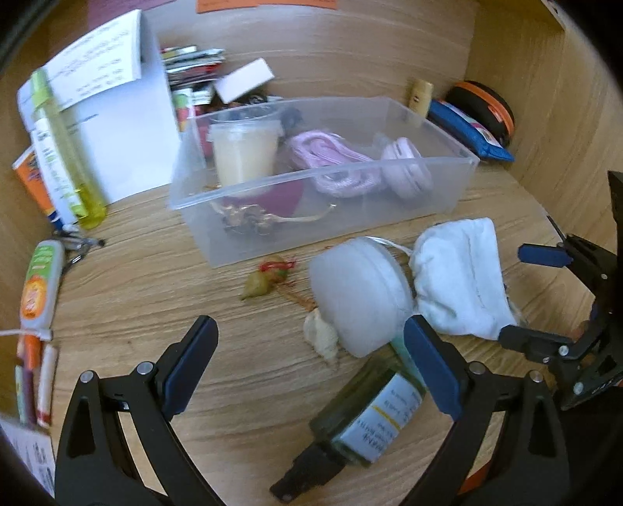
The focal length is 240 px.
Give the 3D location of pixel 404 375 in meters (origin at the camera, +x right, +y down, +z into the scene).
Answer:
(0.046, 0.061, 0.100)

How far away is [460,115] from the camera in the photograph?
1.023 feet

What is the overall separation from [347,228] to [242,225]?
91mm

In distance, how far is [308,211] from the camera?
0.17 meters

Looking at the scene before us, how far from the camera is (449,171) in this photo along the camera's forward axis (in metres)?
0.18

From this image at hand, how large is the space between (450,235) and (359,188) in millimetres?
76

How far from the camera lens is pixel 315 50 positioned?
0.28 m

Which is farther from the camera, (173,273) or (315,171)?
(173,273)

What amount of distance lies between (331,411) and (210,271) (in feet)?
0.45

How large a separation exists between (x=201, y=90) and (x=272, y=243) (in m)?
0.20

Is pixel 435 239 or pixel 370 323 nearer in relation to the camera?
pixel 370 323

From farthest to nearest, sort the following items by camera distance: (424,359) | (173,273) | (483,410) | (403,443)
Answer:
(173,273) → (403,443) → (424,359) → (483,410)

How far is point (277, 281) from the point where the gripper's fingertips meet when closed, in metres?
0.05

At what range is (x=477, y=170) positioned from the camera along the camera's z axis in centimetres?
31.8

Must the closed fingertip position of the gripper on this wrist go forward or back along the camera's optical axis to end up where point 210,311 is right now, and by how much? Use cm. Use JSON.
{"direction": "forward", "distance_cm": 2.8}

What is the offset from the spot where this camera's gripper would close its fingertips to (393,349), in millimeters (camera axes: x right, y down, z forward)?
(55, 30, 12)

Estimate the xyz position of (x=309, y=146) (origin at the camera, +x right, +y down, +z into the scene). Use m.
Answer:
(-0.003, -0.123, 0.261)

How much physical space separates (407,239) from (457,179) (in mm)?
79

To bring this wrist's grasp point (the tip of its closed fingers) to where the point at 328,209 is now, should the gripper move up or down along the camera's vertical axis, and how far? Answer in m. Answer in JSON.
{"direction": "up", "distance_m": 0.066}

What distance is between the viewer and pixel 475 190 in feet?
0.91

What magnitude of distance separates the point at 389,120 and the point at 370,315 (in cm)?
28.1

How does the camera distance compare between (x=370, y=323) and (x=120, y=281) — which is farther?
(x=120, y=281)

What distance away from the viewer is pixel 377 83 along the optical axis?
34.7 cm

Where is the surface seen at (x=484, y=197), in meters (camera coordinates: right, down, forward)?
(0.247, -0.078, 0.271)

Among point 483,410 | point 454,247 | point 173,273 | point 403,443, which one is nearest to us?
point 483,410

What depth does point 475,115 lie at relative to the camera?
0.31 meters

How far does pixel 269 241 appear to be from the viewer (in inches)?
7.04
